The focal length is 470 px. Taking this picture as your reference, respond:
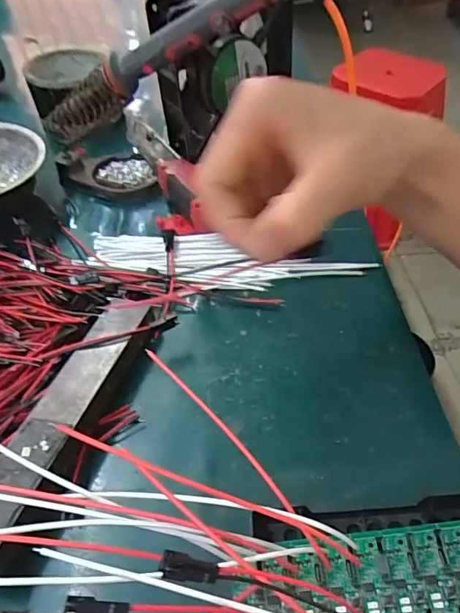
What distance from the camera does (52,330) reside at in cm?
31.1

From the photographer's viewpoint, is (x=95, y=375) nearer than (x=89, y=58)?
Yes

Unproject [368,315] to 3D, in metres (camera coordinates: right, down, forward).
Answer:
(0.102, 0.010, 0.336)

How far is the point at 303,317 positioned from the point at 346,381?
6.4 cm

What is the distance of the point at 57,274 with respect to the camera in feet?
1.207

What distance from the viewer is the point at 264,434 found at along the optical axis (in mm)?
267

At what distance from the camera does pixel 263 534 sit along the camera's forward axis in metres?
0.220

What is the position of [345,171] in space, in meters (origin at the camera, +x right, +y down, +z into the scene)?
(0.049, -0.052, 0.201)

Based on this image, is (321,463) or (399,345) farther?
(399,345)

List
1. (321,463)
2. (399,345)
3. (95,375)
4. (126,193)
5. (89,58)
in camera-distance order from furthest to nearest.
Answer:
(89,58), (126,193), (399,345), (95,375), (321,463)

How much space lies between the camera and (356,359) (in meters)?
0.305

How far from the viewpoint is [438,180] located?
0.835ft

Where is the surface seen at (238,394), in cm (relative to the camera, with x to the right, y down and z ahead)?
(0.6, 5.9, 29.1)

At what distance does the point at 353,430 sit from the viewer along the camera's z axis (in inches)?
10.41

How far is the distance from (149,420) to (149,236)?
0.175m

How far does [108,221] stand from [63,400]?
0.201m

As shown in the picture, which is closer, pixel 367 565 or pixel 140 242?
pixel 367 565

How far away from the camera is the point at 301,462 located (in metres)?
0.252

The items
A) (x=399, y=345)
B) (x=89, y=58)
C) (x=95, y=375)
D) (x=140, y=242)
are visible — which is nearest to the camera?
(x=95, y=375)

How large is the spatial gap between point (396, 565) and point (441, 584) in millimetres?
21

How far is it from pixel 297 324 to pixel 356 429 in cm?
9.4

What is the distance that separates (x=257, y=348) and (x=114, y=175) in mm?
246

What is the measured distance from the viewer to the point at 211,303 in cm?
35.1
